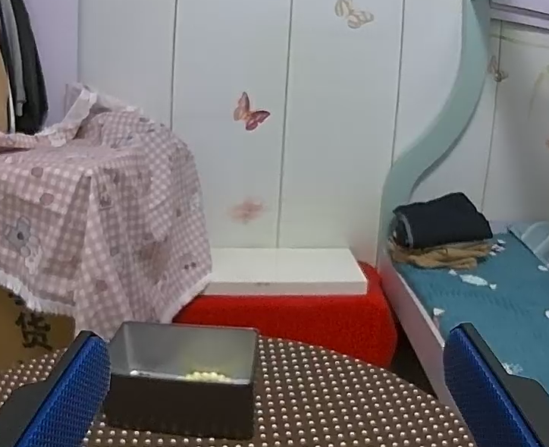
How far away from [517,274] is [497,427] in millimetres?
1572

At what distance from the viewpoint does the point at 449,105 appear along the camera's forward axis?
5.267 ft

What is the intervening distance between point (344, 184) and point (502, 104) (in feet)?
2.314

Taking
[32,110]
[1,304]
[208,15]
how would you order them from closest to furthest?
[1,304], [32,110], [208,15]

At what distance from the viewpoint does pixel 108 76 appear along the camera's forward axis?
60.58 inches

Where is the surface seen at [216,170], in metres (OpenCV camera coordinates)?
(-0.208, -0.190, 1.671)

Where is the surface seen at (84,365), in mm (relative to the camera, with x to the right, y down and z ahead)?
(-45, 34, 102)

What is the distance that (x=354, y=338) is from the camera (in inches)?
58.47

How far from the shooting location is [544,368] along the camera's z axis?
935 mm

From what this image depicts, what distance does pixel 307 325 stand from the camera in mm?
1456

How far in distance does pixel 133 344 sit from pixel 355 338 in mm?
1120

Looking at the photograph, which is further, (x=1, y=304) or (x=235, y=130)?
(x=235, y=130)

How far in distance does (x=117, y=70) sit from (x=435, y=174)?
1229mm

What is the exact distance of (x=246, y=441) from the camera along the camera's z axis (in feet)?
1.310

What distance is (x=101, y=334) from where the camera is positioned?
0.938 metres

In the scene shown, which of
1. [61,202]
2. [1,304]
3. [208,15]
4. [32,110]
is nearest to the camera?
[61,202]

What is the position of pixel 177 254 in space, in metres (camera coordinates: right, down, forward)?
(-0.300, 0.096, 1.424)

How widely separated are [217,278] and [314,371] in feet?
3.313

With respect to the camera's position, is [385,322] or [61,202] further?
[385,322]

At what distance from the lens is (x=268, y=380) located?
1.614 feet

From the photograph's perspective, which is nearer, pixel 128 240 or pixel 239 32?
pixel 128 240

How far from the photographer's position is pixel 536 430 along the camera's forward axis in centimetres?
6.9

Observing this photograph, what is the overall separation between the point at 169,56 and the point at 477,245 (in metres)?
1.248
